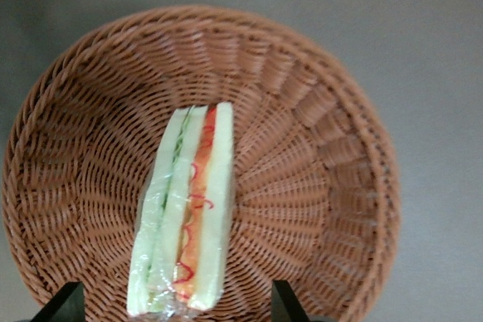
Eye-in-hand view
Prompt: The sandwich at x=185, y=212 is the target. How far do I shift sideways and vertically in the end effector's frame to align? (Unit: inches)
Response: left by 0.3 inches, up by 1.1 inches

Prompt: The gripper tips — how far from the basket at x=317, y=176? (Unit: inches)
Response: 5.7 inches

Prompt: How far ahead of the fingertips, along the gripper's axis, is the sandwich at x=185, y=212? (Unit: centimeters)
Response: 3.1 centimeters

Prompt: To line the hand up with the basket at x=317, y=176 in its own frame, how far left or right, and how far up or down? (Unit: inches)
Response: right by 3.6 inches, up by 1.5 inches

